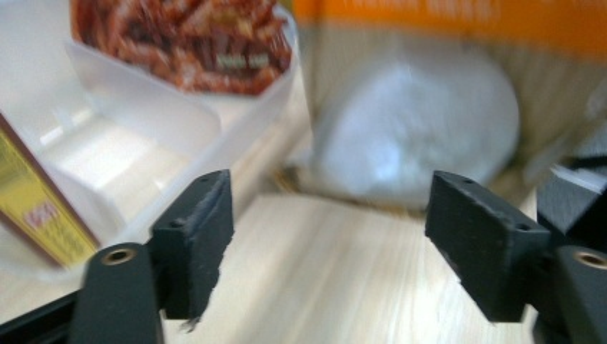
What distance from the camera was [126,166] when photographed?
0.222m

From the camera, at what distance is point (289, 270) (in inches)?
7.57

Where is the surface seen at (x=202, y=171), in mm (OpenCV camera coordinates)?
(-60, -1, 185)

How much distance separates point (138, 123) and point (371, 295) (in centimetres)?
20.6

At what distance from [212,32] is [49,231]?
16.4 centimetres

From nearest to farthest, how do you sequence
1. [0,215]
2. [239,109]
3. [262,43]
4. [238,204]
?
[0,215], [238,204], [262,43], [239,109]

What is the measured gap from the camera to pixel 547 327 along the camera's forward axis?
65mm

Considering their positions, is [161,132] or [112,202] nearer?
[112,202]

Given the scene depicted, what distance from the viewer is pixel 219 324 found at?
0.168 m

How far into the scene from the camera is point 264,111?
0.230 m

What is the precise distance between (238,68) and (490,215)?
0.226m

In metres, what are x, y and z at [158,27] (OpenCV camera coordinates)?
(-0.102, -0.101, 0.216)

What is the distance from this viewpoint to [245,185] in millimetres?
227

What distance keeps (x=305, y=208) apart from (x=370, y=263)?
57mm

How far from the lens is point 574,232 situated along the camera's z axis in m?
0.409

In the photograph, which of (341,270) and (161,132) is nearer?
(341,270)

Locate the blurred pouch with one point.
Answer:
(417, 136)

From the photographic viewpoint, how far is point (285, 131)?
0.882 ft
